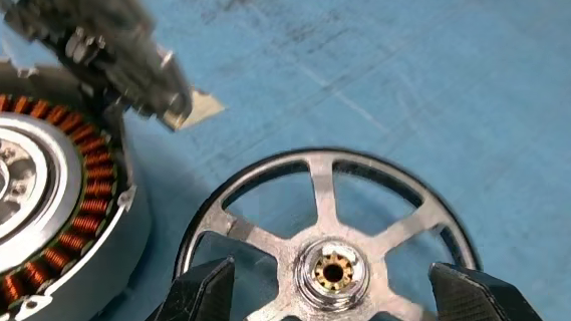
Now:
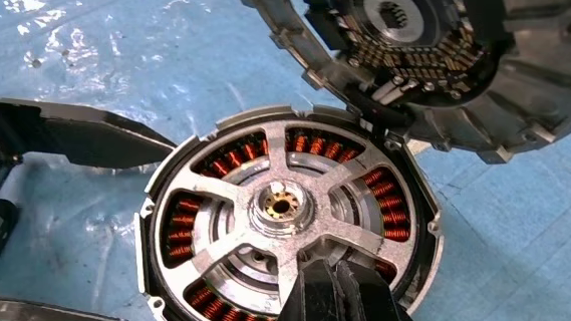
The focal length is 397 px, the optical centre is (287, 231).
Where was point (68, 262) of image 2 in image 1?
out of view
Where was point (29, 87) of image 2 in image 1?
out of view
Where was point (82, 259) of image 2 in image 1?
out of view
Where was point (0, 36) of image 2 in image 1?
out of view
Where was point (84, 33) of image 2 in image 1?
out of view
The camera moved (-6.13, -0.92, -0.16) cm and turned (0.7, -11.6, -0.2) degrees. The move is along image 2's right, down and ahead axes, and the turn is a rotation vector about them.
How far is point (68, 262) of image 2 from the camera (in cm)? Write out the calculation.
Match in image 1: out of view, so can't triangulate
Depth by eye ≈ 16.5 cm
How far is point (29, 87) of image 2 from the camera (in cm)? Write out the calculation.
Match in image 1: out of view, so can't triangulate
Depth by eye ≈ 23.0 cm
